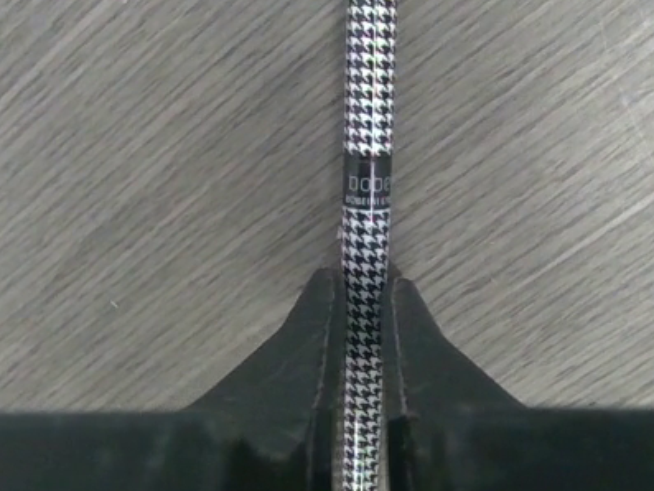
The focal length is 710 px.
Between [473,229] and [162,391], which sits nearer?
[473,229]

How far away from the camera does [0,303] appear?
0.167 metres

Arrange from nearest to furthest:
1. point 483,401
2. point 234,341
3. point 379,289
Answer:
point 483,401 < point 379,289 < point 234,341

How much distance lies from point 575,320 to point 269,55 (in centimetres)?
8.4

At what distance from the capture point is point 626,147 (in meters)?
0.137

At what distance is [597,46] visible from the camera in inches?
5.23

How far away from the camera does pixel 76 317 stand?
0.165 m

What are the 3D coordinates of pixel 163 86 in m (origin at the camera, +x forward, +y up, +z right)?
(0.149, 0.033, -0.033)

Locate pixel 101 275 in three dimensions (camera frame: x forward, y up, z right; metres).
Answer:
(0.162, -0.007, -0.049)

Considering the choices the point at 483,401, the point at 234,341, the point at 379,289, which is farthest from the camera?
the point at 234,341

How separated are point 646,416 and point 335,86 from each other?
118 millimetres

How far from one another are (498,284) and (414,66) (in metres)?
0.048

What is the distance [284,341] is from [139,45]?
0.076 metres

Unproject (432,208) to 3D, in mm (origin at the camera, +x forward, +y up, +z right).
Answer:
(146, 8, 22)

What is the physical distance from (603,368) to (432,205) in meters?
0.051

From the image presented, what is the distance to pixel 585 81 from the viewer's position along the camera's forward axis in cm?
13.5

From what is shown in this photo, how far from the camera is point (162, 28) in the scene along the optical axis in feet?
0.477

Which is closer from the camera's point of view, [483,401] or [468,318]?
[483,401]

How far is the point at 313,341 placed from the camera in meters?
0.104

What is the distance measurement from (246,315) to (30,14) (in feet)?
0.254

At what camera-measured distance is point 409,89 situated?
14.1cm

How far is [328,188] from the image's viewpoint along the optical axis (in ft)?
0.487
